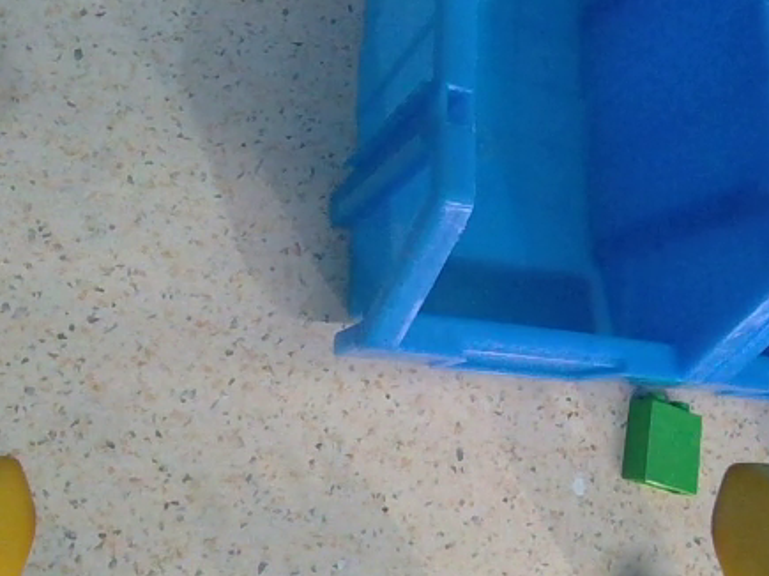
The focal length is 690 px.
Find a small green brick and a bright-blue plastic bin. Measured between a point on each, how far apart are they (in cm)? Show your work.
Small green brick: pixel (665, 432), depth ≈ 32.4 cm
Bright-blue plastic bin: pixel (582, 193), depth ≈ 35.5 cm
Gap in the image plane ≈ 11.9 cm
Depth gap = 35.5 - 32.4 = 3.1 cm
Distance = sqrt(gap in the image plane^2 + depth gap^2) = sqrt(11.9^2 + 3.1^2) = 12.3 cm
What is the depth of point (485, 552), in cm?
29.3
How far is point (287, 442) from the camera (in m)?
0.27
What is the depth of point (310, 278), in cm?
29.4
